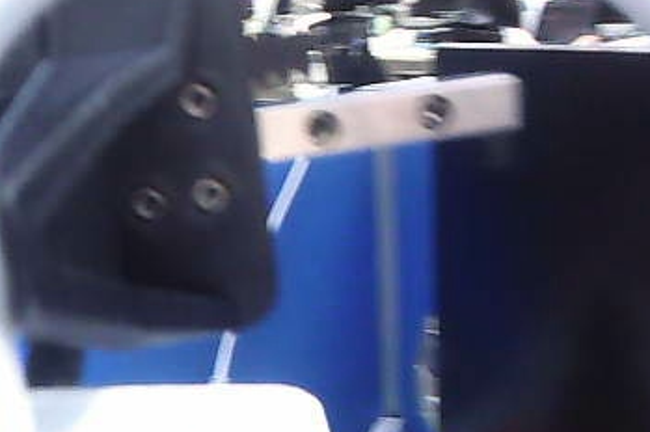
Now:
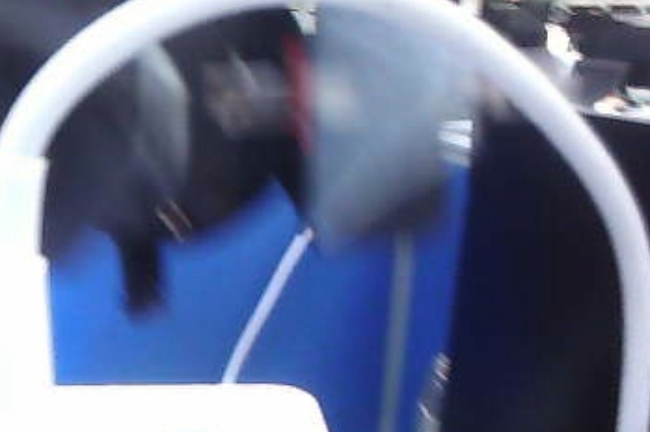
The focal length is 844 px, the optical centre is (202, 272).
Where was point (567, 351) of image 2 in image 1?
[556, 295]
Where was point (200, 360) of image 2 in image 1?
[193, 347]
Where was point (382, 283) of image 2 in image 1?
[369, 249]
